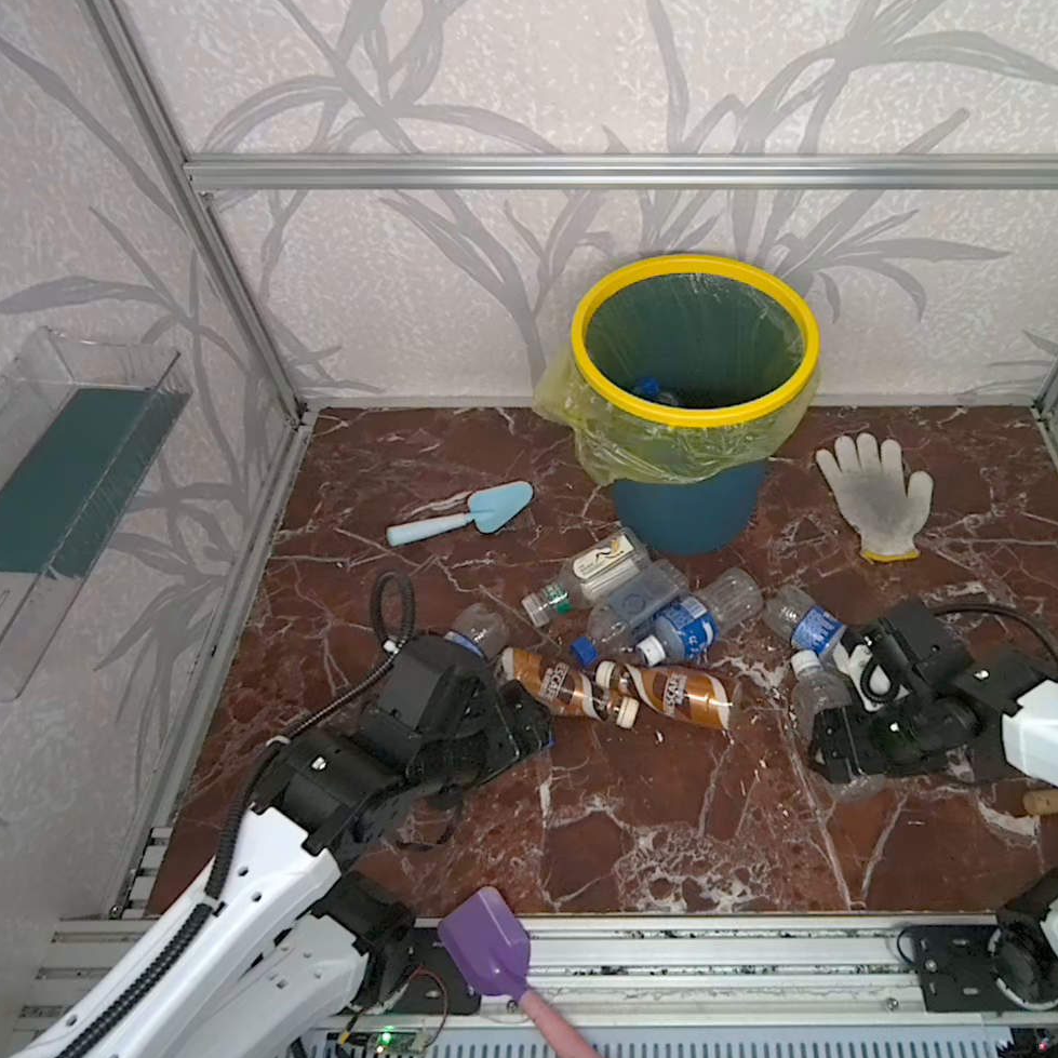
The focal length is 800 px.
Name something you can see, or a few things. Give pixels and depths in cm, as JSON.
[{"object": "brown coffee bottle", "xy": [699, 696], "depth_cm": 87.3}, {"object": "green circuit board with wires", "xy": [345, 1049], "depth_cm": 71.9}, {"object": "teal bin with yellow rim", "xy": [685, 339], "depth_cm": 101.7}, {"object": "yellow plastic bin liner", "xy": [670, 369], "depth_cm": 103.1}, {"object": "square clear bottle blue cap", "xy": [646, 594], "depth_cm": 96.7}, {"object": "clear bottle green cap", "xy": [551, 601], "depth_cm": 97.4}]
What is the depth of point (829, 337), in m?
1.198
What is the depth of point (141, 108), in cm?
88.3
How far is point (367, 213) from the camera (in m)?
1.034
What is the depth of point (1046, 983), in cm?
67.5
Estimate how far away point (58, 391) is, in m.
0.792
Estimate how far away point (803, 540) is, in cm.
108.1
